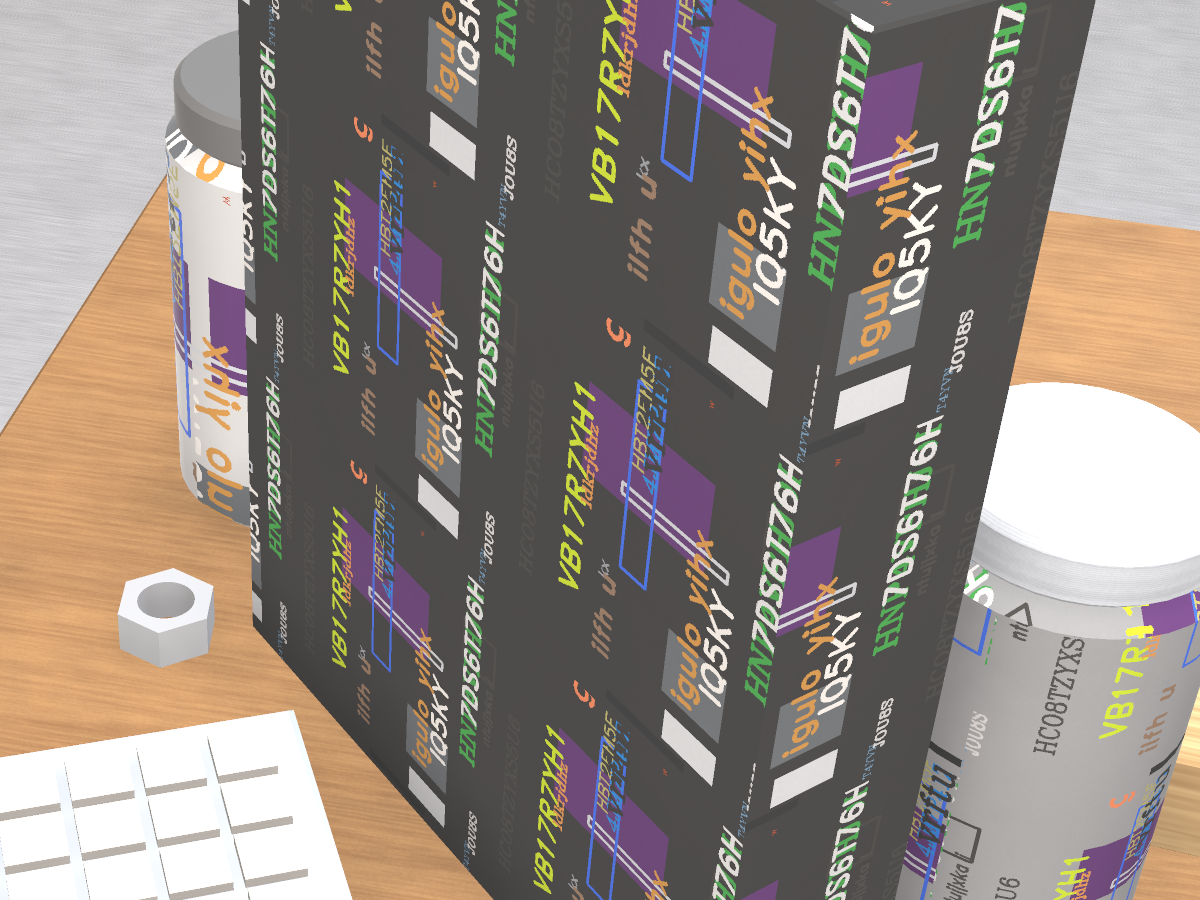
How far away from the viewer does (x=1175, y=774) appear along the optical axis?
59.1 centimetres

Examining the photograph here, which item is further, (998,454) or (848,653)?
(998,454)

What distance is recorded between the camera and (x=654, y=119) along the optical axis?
41.0cm

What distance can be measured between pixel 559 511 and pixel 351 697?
0.150m

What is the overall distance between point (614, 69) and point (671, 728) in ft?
0.474

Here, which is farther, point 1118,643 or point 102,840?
point 102,840

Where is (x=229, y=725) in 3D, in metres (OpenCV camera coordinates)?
(-0.101, 0.075, 0.600)

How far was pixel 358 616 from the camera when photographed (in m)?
0.589

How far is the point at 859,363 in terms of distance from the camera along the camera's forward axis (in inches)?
15.68

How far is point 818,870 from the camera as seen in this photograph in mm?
489

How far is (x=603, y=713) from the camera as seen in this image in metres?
0.495

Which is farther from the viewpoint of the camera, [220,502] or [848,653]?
[220,502]

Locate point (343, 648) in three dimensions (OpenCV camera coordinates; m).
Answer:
(-0.071, 0.055, 0.603)

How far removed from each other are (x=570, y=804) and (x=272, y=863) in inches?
3.39

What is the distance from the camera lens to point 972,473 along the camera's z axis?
17.37 inches

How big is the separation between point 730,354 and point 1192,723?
25.0 cm

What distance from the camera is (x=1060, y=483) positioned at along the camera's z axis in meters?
0.494

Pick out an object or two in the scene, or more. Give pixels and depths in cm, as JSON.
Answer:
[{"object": "jar", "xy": [1065, 656], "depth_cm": 48.6}]
